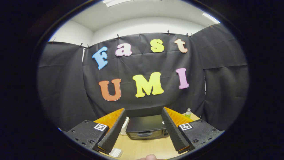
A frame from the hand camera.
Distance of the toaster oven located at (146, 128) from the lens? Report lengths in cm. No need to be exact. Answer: 43 centimeters
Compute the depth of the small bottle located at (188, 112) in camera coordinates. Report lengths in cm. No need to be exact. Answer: 58 centimeters
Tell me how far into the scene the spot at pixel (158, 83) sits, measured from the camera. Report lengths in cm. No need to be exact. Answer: 89 centimeters
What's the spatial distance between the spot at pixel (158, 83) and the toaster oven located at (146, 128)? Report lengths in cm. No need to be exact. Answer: 61 centimeters
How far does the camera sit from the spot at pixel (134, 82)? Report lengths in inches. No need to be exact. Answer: 35 inches
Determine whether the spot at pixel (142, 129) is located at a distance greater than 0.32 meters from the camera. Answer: yep
